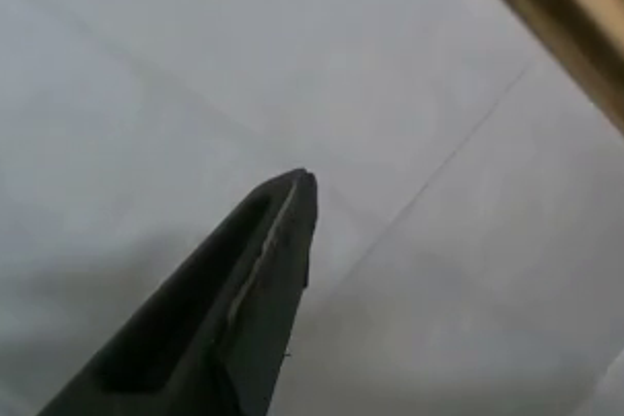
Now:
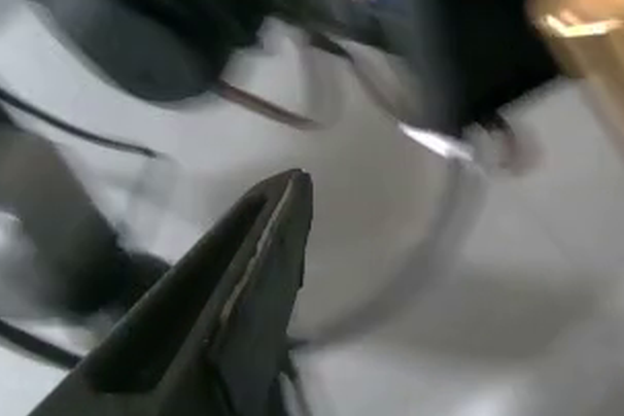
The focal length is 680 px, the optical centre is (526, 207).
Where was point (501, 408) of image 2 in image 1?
out of view
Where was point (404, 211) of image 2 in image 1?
[364, 342]
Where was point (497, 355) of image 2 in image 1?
out of view
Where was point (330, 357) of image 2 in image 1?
out of view
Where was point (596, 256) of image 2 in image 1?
[583, 349]
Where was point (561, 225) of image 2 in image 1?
[539, 325]
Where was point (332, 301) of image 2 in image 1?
out of view
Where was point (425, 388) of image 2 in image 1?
out of view
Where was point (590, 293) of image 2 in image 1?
[583, 388]
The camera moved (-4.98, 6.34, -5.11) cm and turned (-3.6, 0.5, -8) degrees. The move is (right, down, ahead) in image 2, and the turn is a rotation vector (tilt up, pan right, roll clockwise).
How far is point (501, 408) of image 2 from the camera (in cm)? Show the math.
Match in image 1: out of view, so can't triangulate
Depth ~ 93.8 cm
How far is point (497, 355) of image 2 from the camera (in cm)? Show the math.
Match in image 1: out of view, so can't triangulate
Depth ~ 90.1 cm
